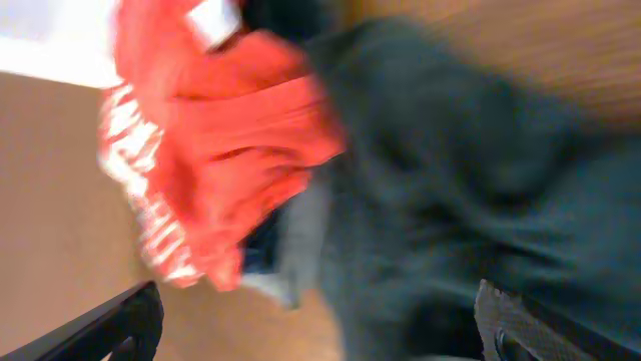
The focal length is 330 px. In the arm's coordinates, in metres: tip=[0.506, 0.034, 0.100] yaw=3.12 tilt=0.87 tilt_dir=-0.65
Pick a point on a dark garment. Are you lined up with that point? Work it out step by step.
Dark garment: at (486, 190)
Where the gripper would land if lowered vertically: (451, 251)
Error right in the picture ~ 0.016 m
Error up in the picture ~ 0.031 m
Picture right, in the arm's axes = (cos(yaw), sin(yaw)) = (cos(3.12), sin(3.12)) = (-1.000, 0.022)
Picture up, in the arm's axes = (-sin(yaw), cos(yaw)) = (-0.022, -1.000)
Move = error right * picture right + error up * picture up = 0.016 * (-1.000, 0.022) + 0.031 * (-0.022, -1.000) = (-0.017, -0.031) m
New position = tip + move = (0.506, 0.034) + (-0.017, -0.031) = (0.489, 0.003) m
Distance to move = sqrt((-0.017)**2 + (-0.031)**2) = 0.035 m
Lined up (within 0.02 m)? 0.035 >= 0.02, so no
